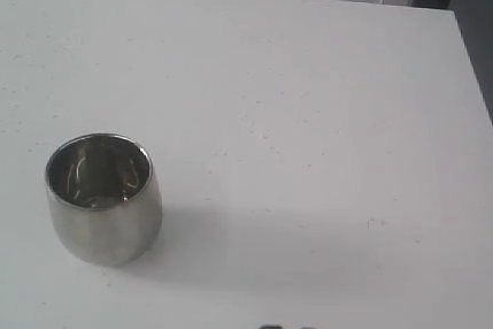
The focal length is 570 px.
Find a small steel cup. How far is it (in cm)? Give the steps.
Location: (100, 175)
Edges: (91, 135), (117, 265)
Span in the image = √((117 − 91)² + (265 − 135)²) = 133 px
Real span ≈ 9.2 cm
Depth = focal length × real span ÷ span in the image = 570 × 9.2 ÷ 133 = 39.4 cm
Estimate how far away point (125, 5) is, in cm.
60.8
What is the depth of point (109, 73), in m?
0.543
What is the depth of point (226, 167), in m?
0.489
